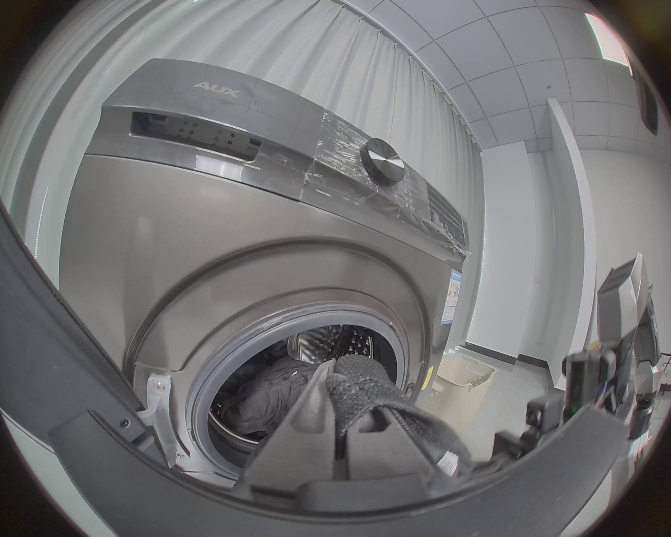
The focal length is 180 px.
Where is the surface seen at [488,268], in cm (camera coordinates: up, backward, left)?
(-1.7, -187.6, -193.9)

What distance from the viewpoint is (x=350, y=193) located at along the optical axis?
179 millimetres

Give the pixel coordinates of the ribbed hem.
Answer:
[370,392]

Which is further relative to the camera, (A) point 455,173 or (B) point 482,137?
(B) point 482,137

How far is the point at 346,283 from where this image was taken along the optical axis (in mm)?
203

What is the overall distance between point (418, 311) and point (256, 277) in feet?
0.817

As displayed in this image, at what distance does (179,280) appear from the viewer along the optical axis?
115 mm

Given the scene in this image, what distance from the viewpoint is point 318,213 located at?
16.5 centimetres

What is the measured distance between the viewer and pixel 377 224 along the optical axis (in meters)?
0.203

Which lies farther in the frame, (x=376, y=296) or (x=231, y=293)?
(x=376, y=296)

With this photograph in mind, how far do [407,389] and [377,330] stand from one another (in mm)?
189

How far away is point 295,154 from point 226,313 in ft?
0.499

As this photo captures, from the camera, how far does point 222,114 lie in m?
0.104

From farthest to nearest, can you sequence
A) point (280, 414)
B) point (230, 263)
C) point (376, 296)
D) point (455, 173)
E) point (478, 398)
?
point (455, 173), point (478, 398), point (280, 414), point (376, 296), point (230, 263)

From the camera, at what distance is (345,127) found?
17.8cm

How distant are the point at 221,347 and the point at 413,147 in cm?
147.0

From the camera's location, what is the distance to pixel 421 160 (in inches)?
44.82

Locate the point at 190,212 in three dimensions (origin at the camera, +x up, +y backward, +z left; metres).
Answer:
(0.042, -0.112, 0.110)
